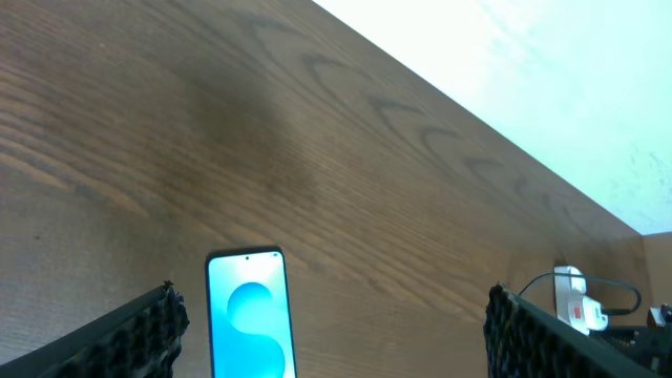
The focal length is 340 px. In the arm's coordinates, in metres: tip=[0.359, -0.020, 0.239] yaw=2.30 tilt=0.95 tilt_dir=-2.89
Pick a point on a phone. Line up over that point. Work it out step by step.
Phone: pixel (249, 321)
Going straight down, the gripper lands at: (182, 311)
Error right in the image ≈ 0.057 m
Error up in the image ≈ -0.008 m
Image right, in the arm's axes = (cos(yaw), sin(yaw)) = (cos(2.30), sin(2.30)) = (-0.666, 0.746)
Image up, in the arm's axes = (-sin(yaw), cos(yaw)) = (-0.746, -0.666)
Move = error right × image right + error up × image up = 0.057 × (-0.666, 0.746) + (-0.008) × (-0.746, -0.666) = (-0.032, 0.048) m
Target = tip + move = (0.359, -0.020) + (-0.032, 0.048) = (0.327, 0.028) m
Distance to move = √((-0.032)² + 0.048²) = 0.058 m
Lined up to begin with (within 0.02 m)? 0.058 ≥ 0.02, so no
